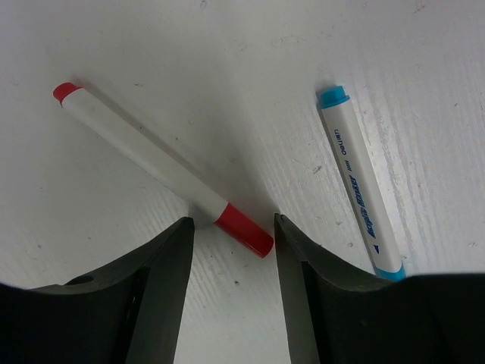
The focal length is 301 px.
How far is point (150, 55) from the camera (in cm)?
13.4
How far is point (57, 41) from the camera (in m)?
0.134
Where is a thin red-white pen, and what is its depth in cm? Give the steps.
Pixel: (145, 156)
Edges: (59, 85), (271, 246)
Size in the image = sqrt((271 - 59)^2 + (246 - 85)^2) = 266 px
Physical size ≈ 12.5 cm
Distance = focal length * physical size / size in the image = 301 * 12.5 / 266 = 14.1 cm
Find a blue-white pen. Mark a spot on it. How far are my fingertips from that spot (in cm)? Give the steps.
Where the fingertips would meet: at (233, 222), depth ≈ 14.9 cm
Blue-white pen: at (358, 190), depth ≈ 13.8 cm
Forward = object depth - fingertip depth = 13.8 - 14.9 = -1.1 cm
Right of the fingertips ≈ 5.8 cm
Down from the fingertips ≈ -1.6 cm
Total distance = sqrt(forward^2 + right^2 + down^2) = sqrt((-1.1)^2 + 5.8^2 + (-1.6)^2) = 6.1 cm
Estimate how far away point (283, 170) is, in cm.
14.5
